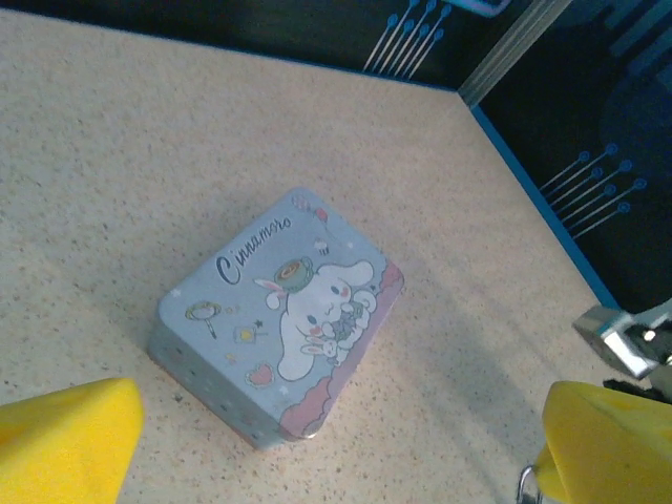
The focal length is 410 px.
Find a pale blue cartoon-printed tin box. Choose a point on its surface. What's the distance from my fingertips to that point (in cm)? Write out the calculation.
Where the fingertips would meet: at (341, 401), depth: about 9.3 cm
Pale blue cartoon-printed tin box: at (265, 333), depth: about 27.2 cm
Ahead = object depth - fingertip depth = 27.2 - 9.3 = 17.9 cm
Right of the fingertips: about -4.8 cm
Down from the fingertips: about 2.0 cm
Straight-line distance = sqrt(ahead^2 + right^2 + down^2) = sqrt(17.9^2 + (-4.8)^2 + 2.0^2) = 18.6 cm
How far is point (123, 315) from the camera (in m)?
0.308
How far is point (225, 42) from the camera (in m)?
0.562
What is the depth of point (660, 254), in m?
0.637
